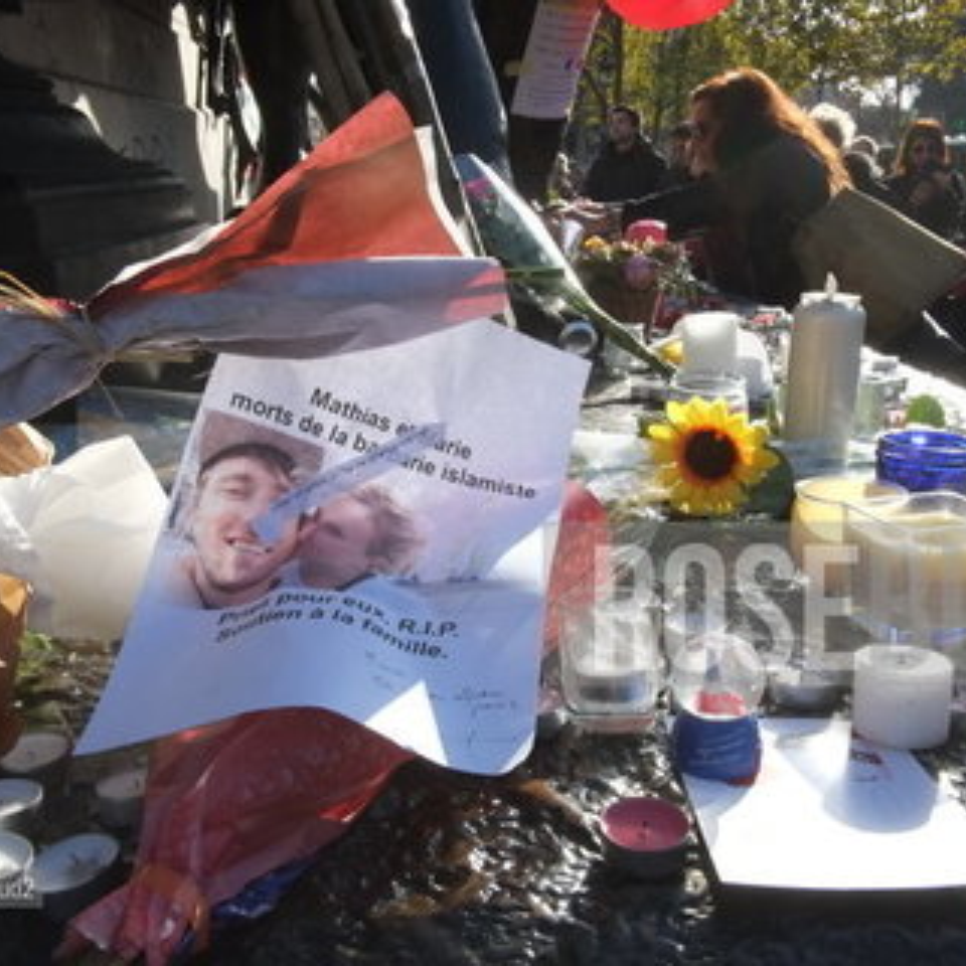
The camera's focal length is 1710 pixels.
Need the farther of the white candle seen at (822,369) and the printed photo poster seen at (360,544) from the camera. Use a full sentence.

Between the white candle seen at (822,369) and the printed photo poster seen at (360,544), the greater distance from the camera belongs to the white candle.

